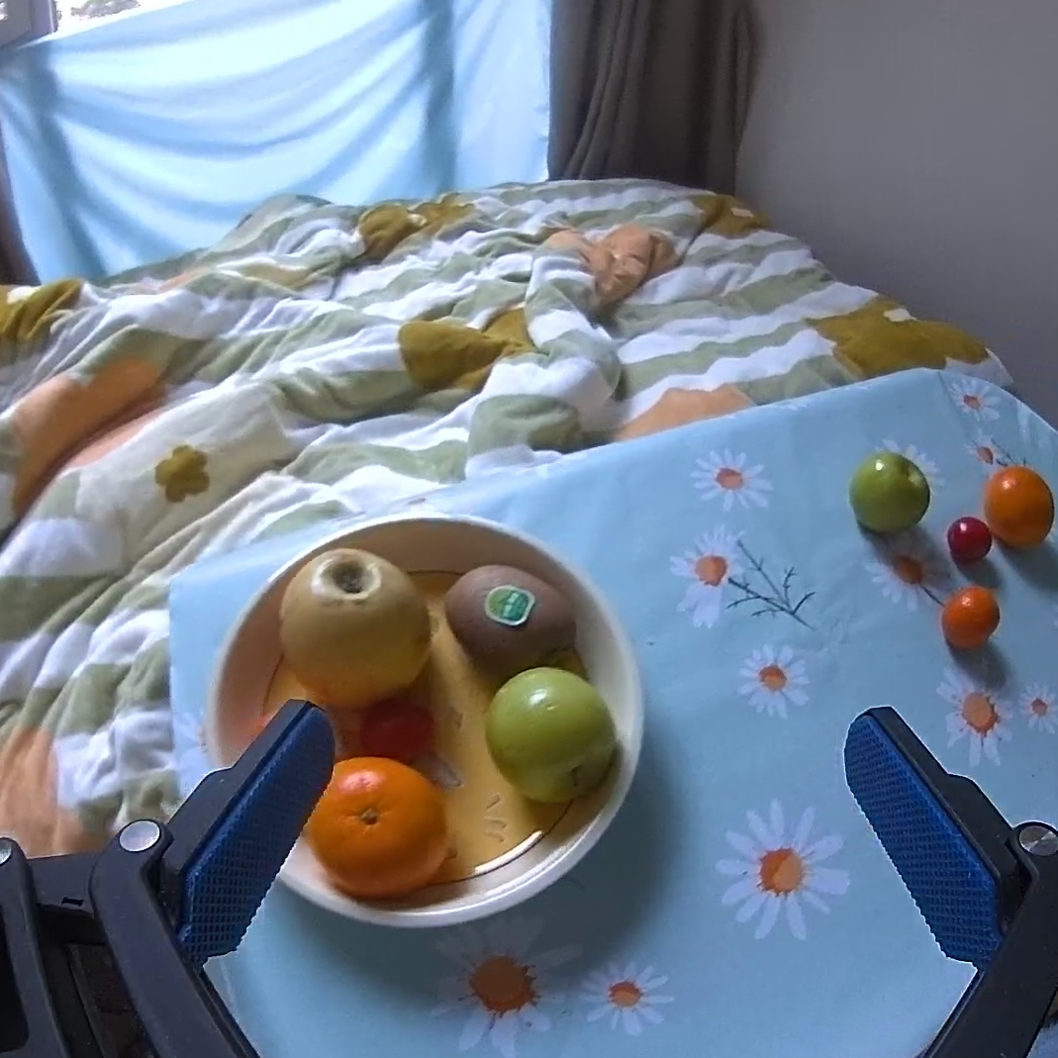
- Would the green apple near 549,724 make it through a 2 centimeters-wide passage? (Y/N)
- N
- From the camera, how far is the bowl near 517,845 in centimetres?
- About 23.4 centimeters
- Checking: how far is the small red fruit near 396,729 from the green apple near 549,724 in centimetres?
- About 7.4 centimeters
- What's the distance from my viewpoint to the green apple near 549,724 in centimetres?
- About 22.1 centimeters
